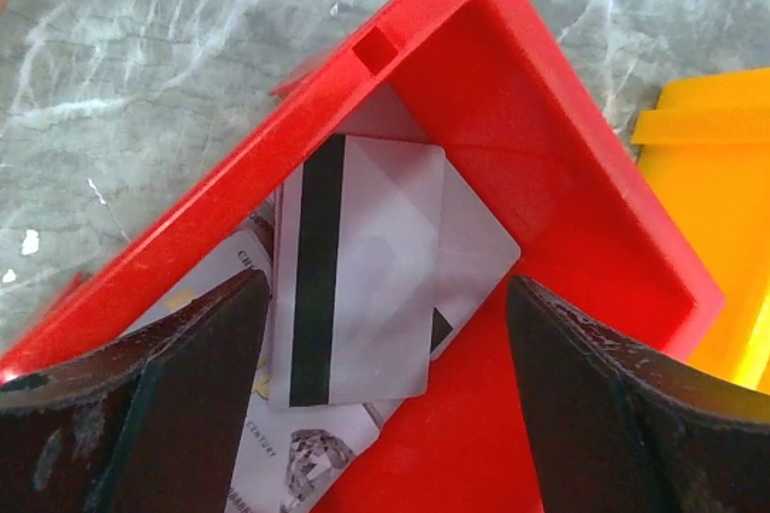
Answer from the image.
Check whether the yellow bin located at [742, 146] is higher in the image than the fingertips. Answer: yes
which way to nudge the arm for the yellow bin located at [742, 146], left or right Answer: right
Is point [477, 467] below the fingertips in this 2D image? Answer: yes
